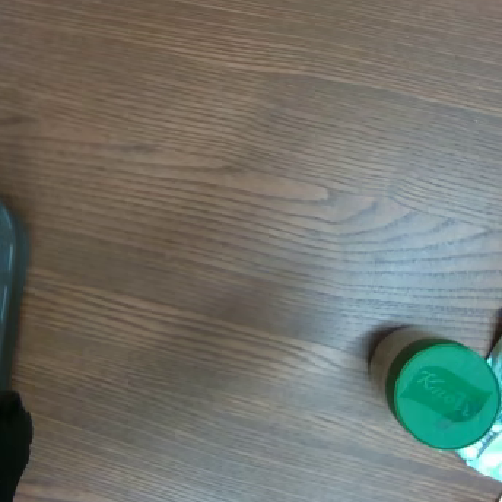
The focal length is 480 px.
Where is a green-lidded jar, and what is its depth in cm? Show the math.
Position in the image: (432, 375)
Opposite edges: (410, 433), (456, 341)
Size in pixels = √((456 − 410)² + (433 − 341)²) = 103 px
Physical size ≈ 6.3 cm
Distance from the camera = focal length × physical size / size in pixels = 480 × 6.3 / 103 = 29.4 cm
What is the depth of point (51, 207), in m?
0.39
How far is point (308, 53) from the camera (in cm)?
38.8
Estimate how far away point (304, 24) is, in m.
0.39
